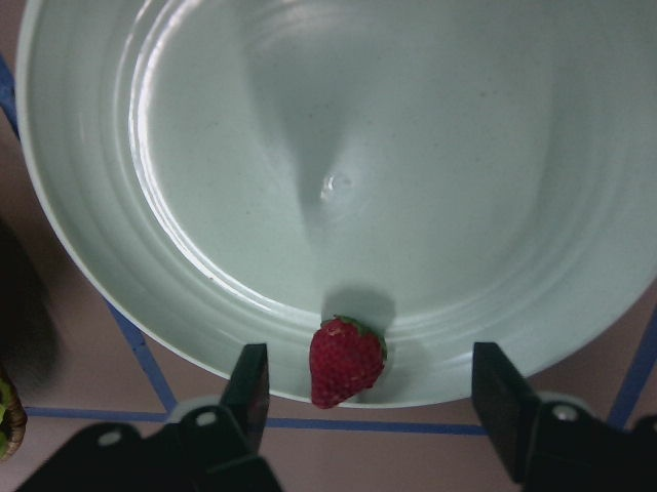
1. Drag the plate seen at (429, 171) horizontally toward the nearest side edge of the frame. Which of its sides is at the back, left or right?
Left
2. If the plate seen at (429, 171) were knocked straight sideways toward the closer of the photo's left and right edges, which edge would it head for, right or left?
Right
